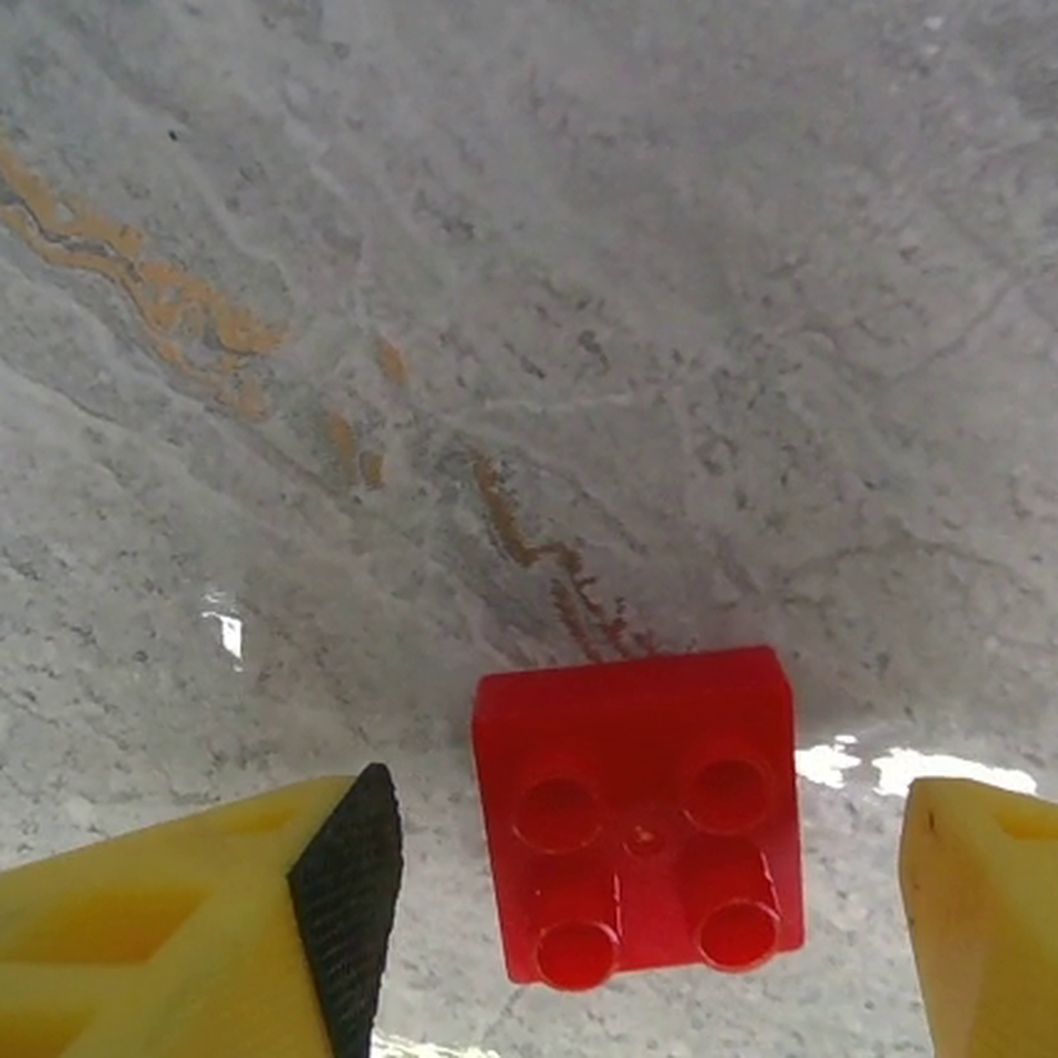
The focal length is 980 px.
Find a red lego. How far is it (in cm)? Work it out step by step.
Position in the image: (635, 779)
Opposite edges: (489, 837), (797, 805)
Apparent size = √((797 - 489)² + (837 - 805)²) = 310 px
True size ≈ 3.1 cm
Depth = focal length · true size / apparent size = 980 · 3.1 / 310 = 9.8 cm
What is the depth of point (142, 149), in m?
0.088
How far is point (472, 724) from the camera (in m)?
0.095
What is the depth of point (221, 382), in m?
0.093
